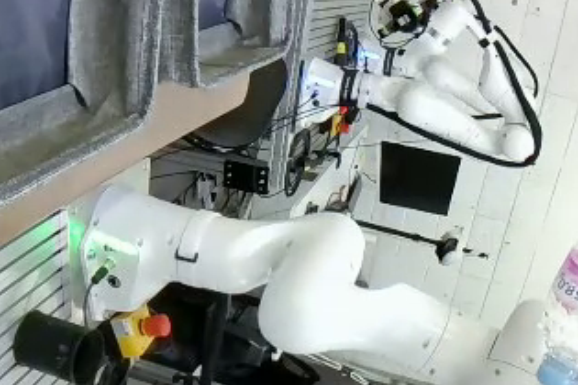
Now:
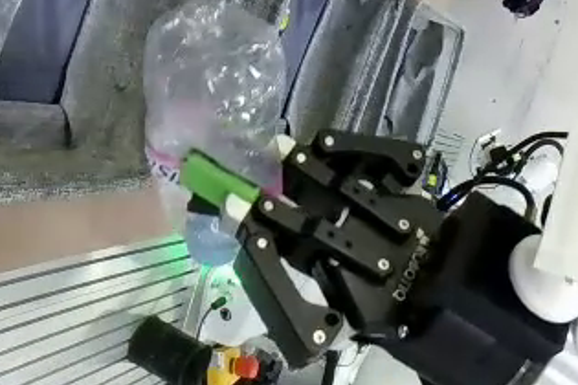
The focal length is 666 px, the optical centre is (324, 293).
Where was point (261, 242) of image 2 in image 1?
moved
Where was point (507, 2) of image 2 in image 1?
out of view
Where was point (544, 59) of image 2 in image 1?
out of view
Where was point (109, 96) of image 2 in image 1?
out of view
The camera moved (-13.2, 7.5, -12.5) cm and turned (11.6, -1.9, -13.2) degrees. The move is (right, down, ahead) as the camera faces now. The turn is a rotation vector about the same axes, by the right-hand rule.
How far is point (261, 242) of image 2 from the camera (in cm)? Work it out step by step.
Match in image 1: it moved, so can't triangulate
Depth ≈ 28.3 cm
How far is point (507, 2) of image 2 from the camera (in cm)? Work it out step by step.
Match in image 1: out of view, so can't triangulate
Depth ≈ 254.5 cm
